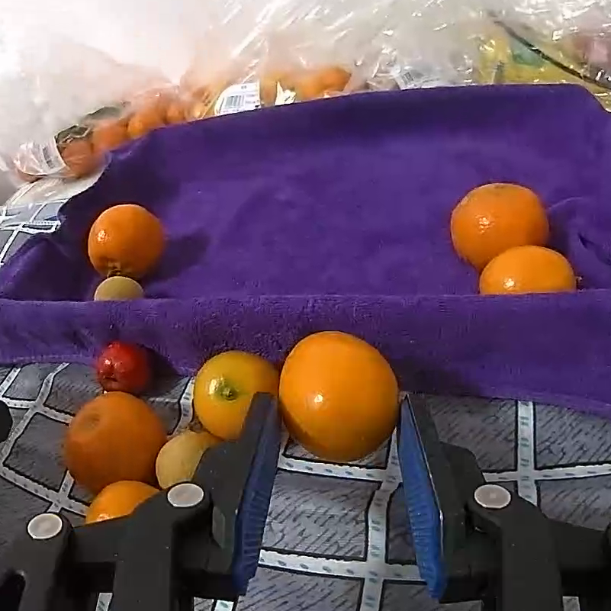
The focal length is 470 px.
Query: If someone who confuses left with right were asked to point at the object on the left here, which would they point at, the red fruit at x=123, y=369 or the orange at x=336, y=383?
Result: the orange
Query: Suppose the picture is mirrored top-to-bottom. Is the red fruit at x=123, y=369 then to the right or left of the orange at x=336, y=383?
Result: left
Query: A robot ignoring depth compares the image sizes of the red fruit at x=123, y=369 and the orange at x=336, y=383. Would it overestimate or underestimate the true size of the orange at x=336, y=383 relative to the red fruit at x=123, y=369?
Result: overestimate
